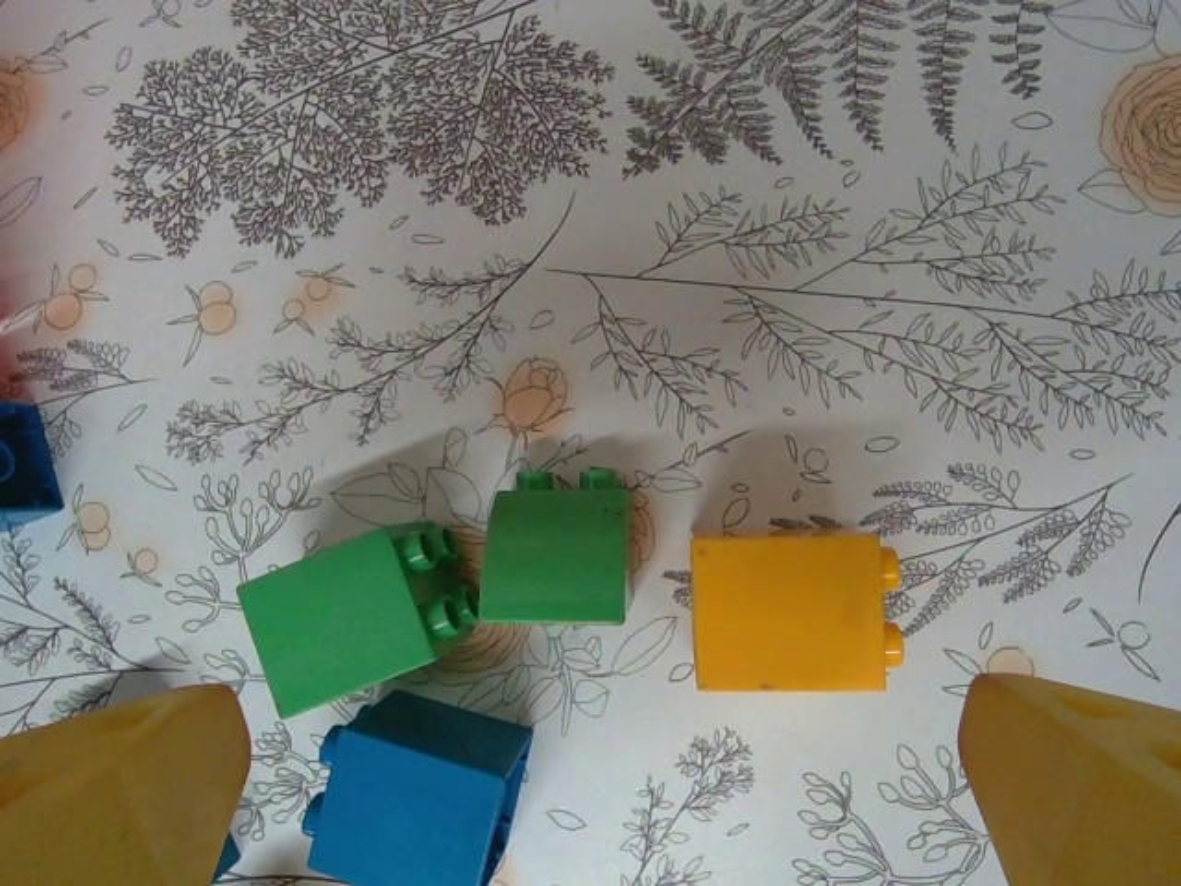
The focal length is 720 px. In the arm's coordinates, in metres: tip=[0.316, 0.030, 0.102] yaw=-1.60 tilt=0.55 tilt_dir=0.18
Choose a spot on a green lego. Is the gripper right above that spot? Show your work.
Green lego: at (366, 610)
Going straight down, the gripper lands at: (645, 620)
Error right in the image ≈ -0.059 m
Error up in the image ≈ 0.006 m
Image right, in the arm's axes = (cos(yaw), sin(yaw)) = (cos(-1.60), sin(-1.60)) = (-0.029, -1.000)
Image up, in the arm's axes = (-sin(yaw), cos(yaw)) = (1.000, -0.029)
Move = error right · image right + error up · image up = -0.059 · (-0.029, -1.000) + 0.006 · (1.000, -0.029) = (0.008, 0.059) m
Target = tip + move = (0.316, 0.030) + (0.008, 0.059) = (0.324, 0.089) m
Length of the move = √(0.008² + 0.059²) = 0.060 m
Lined up (within 0.02 m)? 0.060 ≥ 0.02, so no
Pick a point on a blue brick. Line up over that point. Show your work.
Blue brick: at (30, 497)
Going straight down, the gripper lands at: (645, 620)
Error right in the image ≈ -0.168 m
Error up in the image ≈ 0.033 m
Image right, in the arm's axes = (cos(yaw), sin(yaw)) = (cos(-1.60), sin(-1.60)) = (-0.029, -1.000)
Image up, in the arm's axes = (-sin(yaw), cos(yaw)) = (1.000, -0.029)
Move = error right · image right + error up · image up = -0.168 · (-0.029, -1.000) + 0.033 · (1.000, -0.029) = (0.038, 0.167) m
Target = tip + move = (0.316, 0.030) + (0.038, 0.167) = (0.354, 0.197) m
Length of the move = √(0.038² + 0.167²) = 0.171 m
Lined up before the move (within 0.02 m)? 0.171 ≥ 0.02, so no
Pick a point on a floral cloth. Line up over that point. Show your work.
Floral cloth: at (809, 263)
Going straight down, the gripper lands at: (645, 620)
Error right in the image ≈ 0.043 m
Error up in the image ≈ 0.089 m
Image right, in the arm's axes = (cos(yaw), sin(yaw)) = (cos(-1.60), sin(-1.60)) = (-0.029, -1.000)
Image up, in the arm's axes = (-sin(yaw), cos(yaw)) = (1.000, -0.029)
Move = error right · image right + error up · image up = 0.043 · (-0.029, -1.000) + 0.089 · (1.000, -0.029) = (0.088, -0.046) m
Target = tip + move = (0.316, 0.030) + (0.088, -0.046) = (0.404, -0.016) m
Length of the move = √(0.088² + (-0.046)²) = 0.099 m
Lined up before the move (within 0.02 m)? 0.099 ≥ 0.02, so no
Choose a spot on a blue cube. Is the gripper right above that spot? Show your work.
Blue cube: at (416, 807)
Going straight down, the gripper lands at: (645, 620)
Error right in the image ≈ -0.048 m
Error up in the image ≈ -0.035 m
Image right, in the arm's axes = (cos(yaw), sin(yaw)) = (cos(-1.60), sin(-1.60)) = (-0.029, -1.000)
Image up, in the arm's axes = (-sin(yaw), cos(yaw)) = (1.000, -0.029)
Move = error right · image right + error up · image up = -0.048 · (-0.029, -1.000) + (-0.035) · (1.000, -0.029) = (-0.034, 0.049) m
Target = tip + move = (0.316, 0.030) + (-0.034, 0.049) = (0.282, 0.079) m
Length of the move = √((-0.034)² + 0.049²) = 0.060 m
Lined up (within 0.02 m)? 0.060 ≥ 0.02, so no
